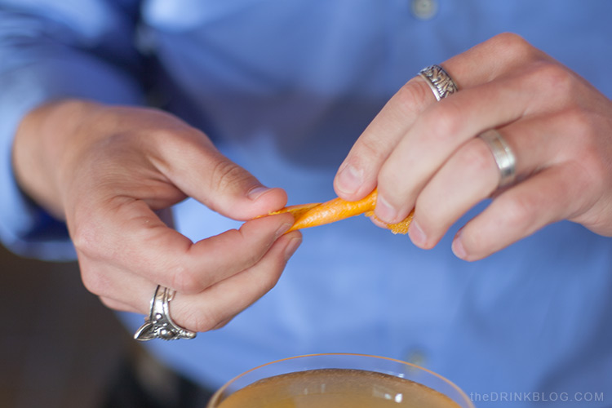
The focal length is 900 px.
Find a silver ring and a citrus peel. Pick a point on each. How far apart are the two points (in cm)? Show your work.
Silver ring: at (161, 320), depth: about 32.0 cm
Citrus peel: at (338, 212), depth: about 31.8 cm
Difference across the image: about 7.3 cm
Depth difference = 32.0 - 31.8 = 0.2 cm
Straight-line distance = sqrt(difference across the image^2 + depth difference^2) = sqrt(7.3^2 + 0.2^2) = 7.3 cm
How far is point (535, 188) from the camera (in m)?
0.28
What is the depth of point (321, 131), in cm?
42.4
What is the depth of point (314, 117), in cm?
41.9
